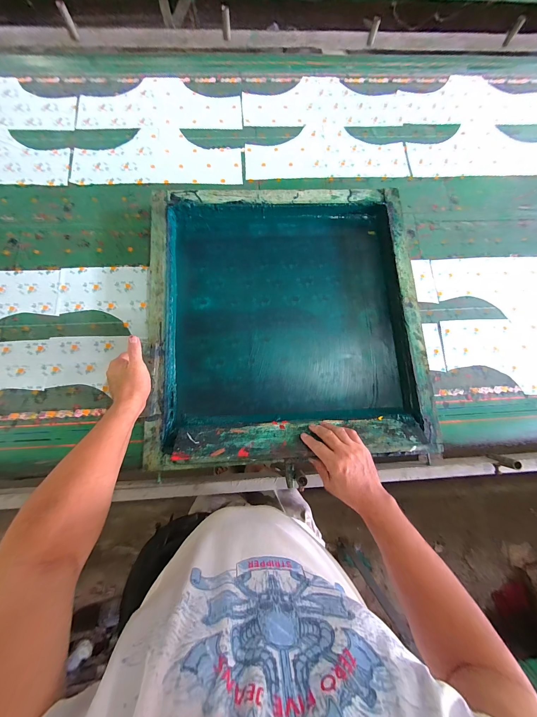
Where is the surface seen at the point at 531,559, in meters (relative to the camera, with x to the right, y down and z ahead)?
(1.403, 1.070, 1.332)

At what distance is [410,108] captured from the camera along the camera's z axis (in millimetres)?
769

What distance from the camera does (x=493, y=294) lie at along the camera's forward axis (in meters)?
0.678

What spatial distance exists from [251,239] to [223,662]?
0.725 m

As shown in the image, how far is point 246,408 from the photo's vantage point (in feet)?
1.890

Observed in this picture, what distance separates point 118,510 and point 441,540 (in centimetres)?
174.9

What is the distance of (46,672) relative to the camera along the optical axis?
0.649 ft

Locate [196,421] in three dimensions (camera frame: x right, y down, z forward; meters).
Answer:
(-0.158, 0.139, 0.549)

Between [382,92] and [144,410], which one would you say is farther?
[382,92]

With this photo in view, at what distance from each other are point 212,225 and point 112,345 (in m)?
0.394

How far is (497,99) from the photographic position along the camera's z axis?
0.778m

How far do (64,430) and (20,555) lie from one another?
1.153 feet

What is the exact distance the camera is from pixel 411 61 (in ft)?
2.659

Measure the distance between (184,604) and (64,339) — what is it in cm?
60.7

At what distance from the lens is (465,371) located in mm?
609

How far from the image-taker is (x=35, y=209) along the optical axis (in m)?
0.662

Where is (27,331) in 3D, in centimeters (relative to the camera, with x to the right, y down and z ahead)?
(-57.8, -6.4, 59.9)

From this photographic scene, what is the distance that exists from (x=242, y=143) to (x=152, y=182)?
283 millimetres

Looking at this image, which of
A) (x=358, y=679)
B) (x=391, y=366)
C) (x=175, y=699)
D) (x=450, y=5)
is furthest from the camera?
(x=450, y=5)

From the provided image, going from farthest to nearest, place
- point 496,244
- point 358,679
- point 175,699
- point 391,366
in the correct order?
point 496,244 → point 391,366 → point 358,679 → point 175,699

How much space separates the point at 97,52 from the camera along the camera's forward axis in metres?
0.830

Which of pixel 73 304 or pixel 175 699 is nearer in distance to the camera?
pixel 175 699

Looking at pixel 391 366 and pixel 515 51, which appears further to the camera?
pixel 515 51
